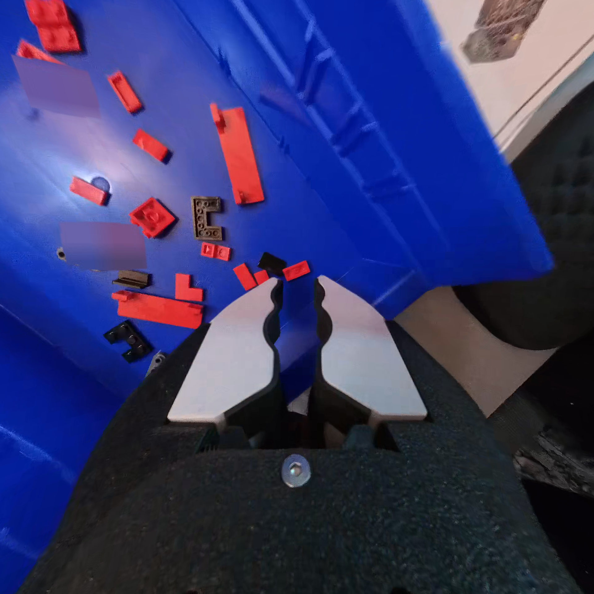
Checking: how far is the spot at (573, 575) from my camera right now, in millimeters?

About 175 millimeters.

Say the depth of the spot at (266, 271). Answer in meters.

0.157 meters, roughly.

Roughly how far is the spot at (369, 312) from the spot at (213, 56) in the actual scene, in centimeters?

Around 15.4 centimeters, point to point.

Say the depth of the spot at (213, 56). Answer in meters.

It's 0.130 meters away.

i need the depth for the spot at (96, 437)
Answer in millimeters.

That's 140 millimeters.

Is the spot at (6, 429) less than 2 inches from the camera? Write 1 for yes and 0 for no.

0

